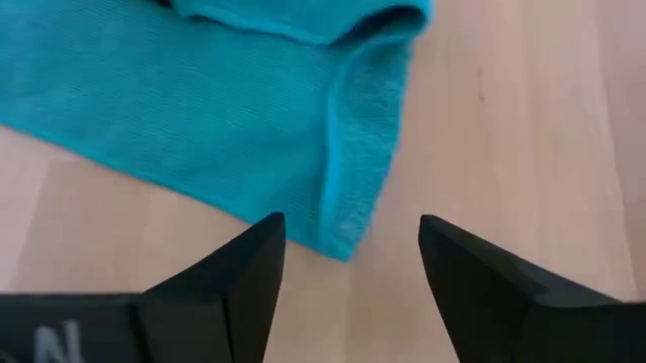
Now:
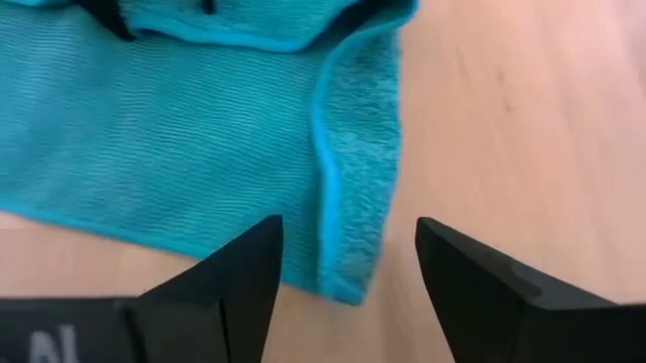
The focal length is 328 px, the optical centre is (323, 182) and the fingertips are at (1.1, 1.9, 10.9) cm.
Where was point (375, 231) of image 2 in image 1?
[365, 206]
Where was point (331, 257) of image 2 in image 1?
[329, 224]
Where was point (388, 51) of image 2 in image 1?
[400, 56]
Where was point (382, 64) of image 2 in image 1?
[393, 66]
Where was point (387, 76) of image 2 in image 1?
[395, 77]
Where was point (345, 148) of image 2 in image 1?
[351, 137]
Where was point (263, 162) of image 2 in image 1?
[282, 137]
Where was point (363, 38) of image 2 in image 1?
[381, 44]
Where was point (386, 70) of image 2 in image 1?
[395, 72]
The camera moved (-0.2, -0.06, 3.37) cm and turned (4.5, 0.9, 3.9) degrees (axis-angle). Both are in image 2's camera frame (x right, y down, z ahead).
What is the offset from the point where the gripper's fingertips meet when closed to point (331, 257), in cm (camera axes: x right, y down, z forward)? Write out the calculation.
Match in image 1: (329, 224)
Lens distortion: small
With the camera's turn undone = (329, 224) rotated by (-4.5, -0.9, -3.9) degrees = (328, 250)
Disparity in y = 250 - 257 = -7 px, too small to triangulate
Depth by eye: about 11.3 cm
Right of the camera = (x - centre x) * depth / focal length = (331 - 323) * 11.3 / 328 = 0.3 cm
Down from the camera = (y - centre y) * depth / focal length = (257 - 182) * 11.3 / 328 = 2.6 cm
From the fingertips = (right, down, depth) - fingertips = (0.3, 2.6, 11.3) - (1.1, 1.9, 10.9) = (-0.8, 0.7, 0.4) cm
Is that point where the fingertips would close? yes
